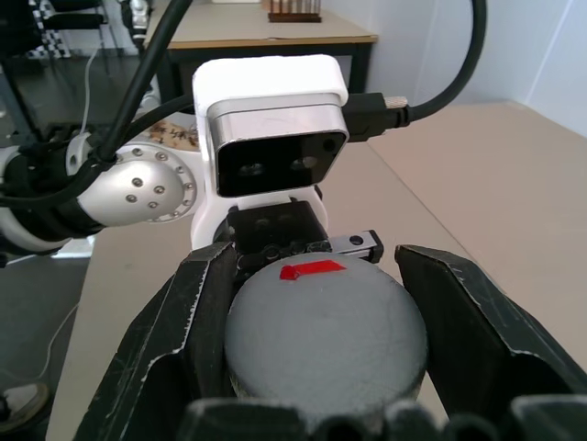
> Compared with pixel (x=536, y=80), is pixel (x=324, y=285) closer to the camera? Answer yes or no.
Yes
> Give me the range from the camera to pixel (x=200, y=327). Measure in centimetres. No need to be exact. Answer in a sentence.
I'd estimate 7 cm.
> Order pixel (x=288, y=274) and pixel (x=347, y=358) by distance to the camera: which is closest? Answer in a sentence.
It looks like pixel (x=347, y=358) is nearer.
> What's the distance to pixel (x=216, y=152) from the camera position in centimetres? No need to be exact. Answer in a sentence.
I'd say 10 cm.
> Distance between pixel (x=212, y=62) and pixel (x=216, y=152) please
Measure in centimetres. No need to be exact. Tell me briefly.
3 cm
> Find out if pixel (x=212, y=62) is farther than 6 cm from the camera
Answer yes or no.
Yes
